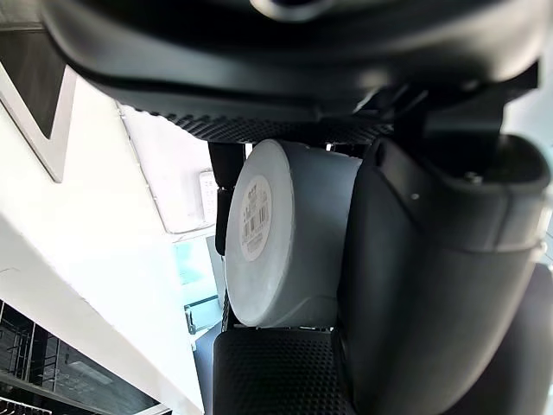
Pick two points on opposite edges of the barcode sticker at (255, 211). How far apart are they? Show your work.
Physical size ≈ 2.6 cm
Edges: (255, 176), (255, 258)
Apparent size = 258 - 176 = 82 px
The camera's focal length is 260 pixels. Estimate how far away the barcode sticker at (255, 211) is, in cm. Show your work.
Depth = focal length · physical size / apparent size = 260 · 2.6 / 82 = 8.2 cm
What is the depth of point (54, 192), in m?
0.188
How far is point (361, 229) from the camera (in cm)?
5.3
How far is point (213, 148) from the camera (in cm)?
11.6
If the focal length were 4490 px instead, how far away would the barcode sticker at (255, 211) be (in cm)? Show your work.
Depth = focal length · physical size / apparent size = 4490 · 2.6 / 82 = 142.4 cm
